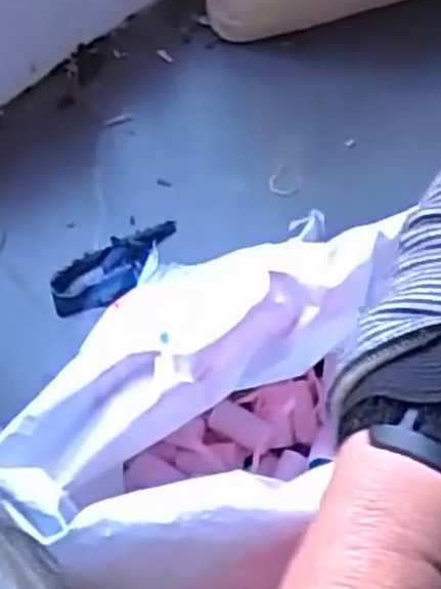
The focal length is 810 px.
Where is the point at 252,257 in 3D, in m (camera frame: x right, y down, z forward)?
(0.032, -0.037, 0.816)

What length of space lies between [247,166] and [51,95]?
1.017ft

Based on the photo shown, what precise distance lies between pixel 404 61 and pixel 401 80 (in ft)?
0.112

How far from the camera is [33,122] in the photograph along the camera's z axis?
3.761ft

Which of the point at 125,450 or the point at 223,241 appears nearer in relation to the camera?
the point at 125,450

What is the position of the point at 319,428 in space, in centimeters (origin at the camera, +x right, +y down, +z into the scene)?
(9.8, 13.3, 81.6)

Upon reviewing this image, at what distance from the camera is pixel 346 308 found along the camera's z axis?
68.8 centimetres

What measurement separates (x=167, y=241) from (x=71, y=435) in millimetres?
458

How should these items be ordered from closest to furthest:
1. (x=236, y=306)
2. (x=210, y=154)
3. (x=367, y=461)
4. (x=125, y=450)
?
1. (x=367, y=461)
2. (x=125, y=450)
3. (x=236, y=306)
4. (x=210, y=154)

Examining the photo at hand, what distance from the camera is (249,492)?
2.133 feet

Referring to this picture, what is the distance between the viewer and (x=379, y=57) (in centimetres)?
118.4

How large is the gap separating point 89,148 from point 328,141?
0.335 meters

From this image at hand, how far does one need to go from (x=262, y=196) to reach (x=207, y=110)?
0.155 m

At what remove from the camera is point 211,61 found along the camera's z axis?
1177mm

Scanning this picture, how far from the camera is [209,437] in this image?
799mm

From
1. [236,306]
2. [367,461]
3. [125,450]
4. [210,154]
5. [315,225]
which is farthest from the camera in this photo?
[210,154]

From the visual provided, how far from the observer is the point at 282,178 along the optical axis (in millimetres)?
1114

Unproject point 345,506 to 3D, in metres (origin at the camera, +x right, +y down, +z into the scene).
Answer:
(0.030, 0.051, 0.199)

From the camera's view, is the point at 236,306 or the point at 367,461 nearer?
the point at 367,461

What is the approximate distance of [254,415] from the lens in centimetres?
80.4

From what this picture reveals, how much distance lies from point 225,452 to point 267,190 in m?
0.427

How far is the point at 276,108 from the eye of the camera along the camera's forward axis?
3.764 ft

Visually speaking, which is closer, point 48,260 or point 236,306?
point 236,306
